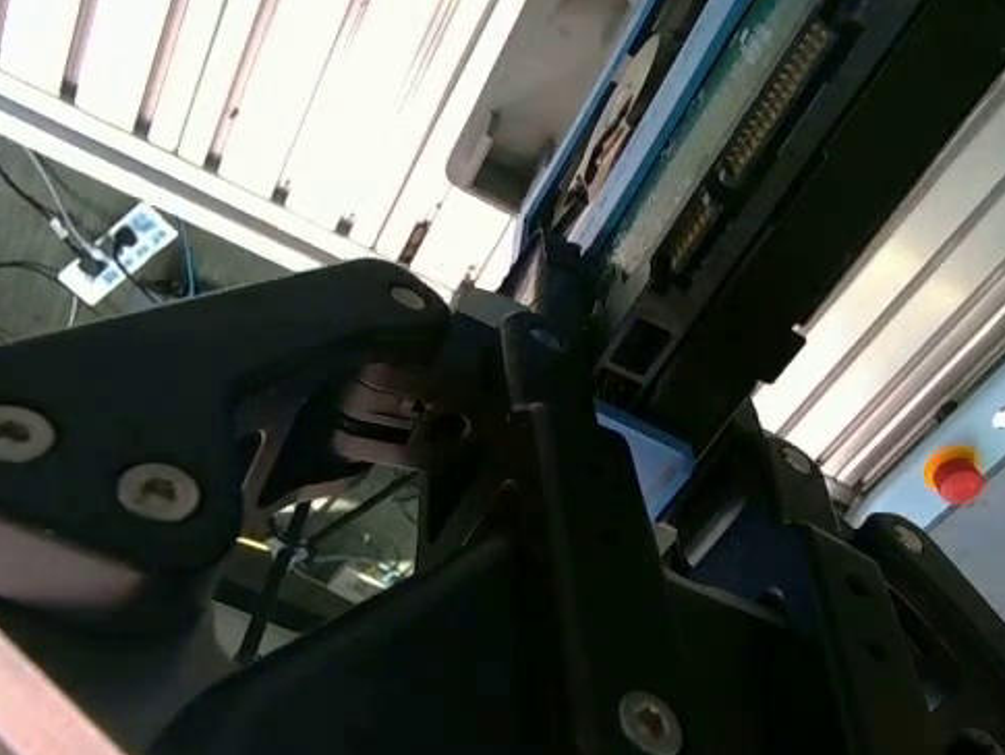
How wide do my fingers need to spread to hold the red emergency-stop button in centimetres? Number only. 3.2
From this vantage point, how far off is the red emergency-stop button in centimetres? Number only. 52.6
